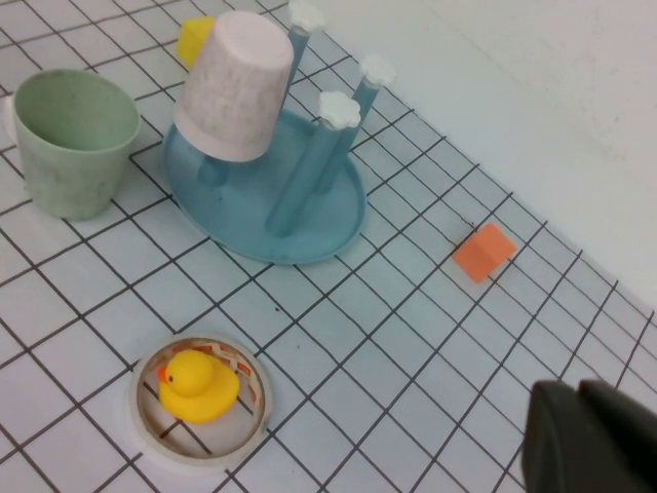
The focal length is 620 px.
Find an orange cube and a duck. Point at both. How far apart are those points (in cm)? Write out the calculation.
Orange cube: pixel (482, 252), depth ≈ 55.9 cm
Duck: pixel (197, 385), depth ≈ 37.5 cm
Difference across the image ≈ 23.5 cm
Depth difference = 55.9 − 37.5 = 18.4 cm
Straight-line distance = √(difference across the image² + depth difference²) = √(23.5² + 18.4²) = 29.8 cm
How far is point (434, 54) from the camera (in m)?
0.657
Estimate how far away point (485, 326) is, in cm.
55.1
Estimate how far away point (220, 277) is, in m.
0.471
